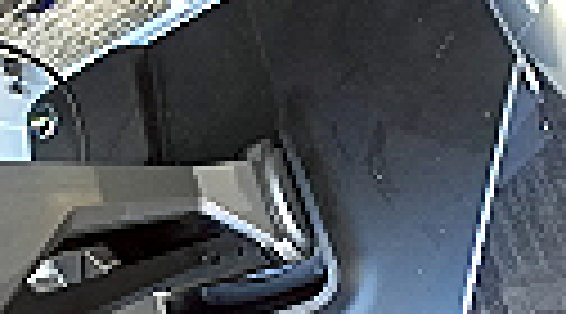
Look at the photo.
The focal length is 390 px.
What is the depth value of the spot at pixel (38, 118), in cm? Maybe 58.1 centimeters.
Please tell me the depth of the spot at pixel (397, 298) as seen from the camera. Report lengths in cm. Roughly 38.4 centimeters from the viewpoint.
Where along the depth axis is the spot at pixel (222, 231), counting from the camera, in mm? Roughly 299 millimeters.
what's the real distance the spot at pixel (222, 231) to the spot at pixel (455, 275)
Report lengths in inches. Estimated: 8.8 inches.
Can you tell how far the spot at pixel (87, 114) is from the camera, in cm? 55.9 centimeters, roughly.
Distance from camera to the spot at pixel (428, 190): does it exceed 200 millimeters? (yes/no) yes
